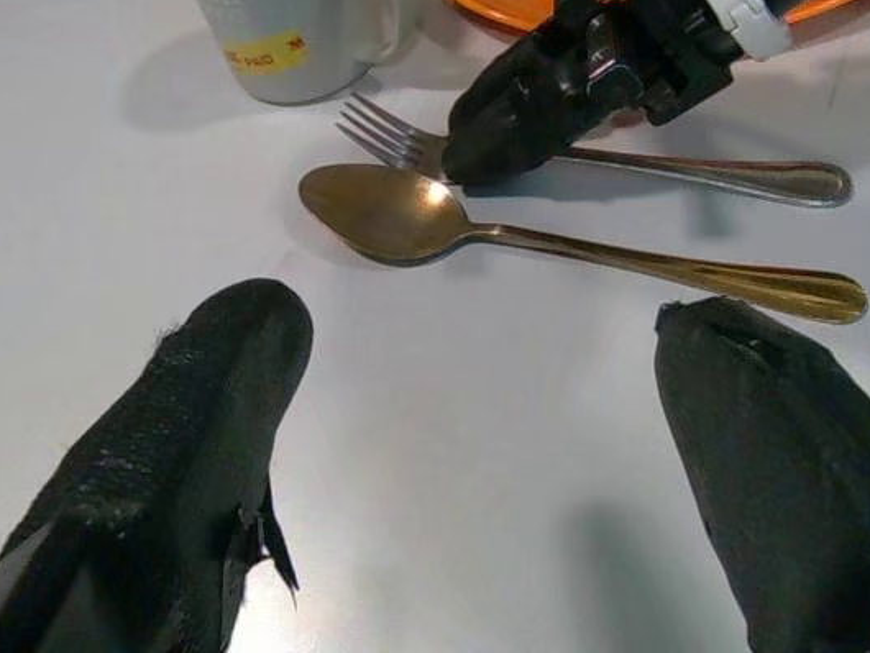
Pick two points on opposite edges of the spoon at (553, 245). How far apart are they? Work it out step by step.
Physical span ≈ 19.6 cm
Endpoints: (302, 199), (865, 304)
Span in the image = √((865 - 302)² + (304 - 199)²) = 573 px
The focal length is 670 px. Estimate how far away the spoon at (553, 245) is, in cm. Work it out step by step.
Depth = focal length × physical span / span in the image = 670 × 19.6 / 573 = 22.9 cm
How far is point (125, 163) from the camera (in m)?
0.312
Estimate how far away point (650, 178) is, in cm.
24.5
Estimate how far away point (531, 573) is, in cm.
17.4
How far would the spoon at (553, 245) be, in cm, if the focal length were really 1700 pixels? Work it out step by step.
Depth = focal length × physical span / span in the image = 1700 × 19.6 / 573 = 58.2 cm
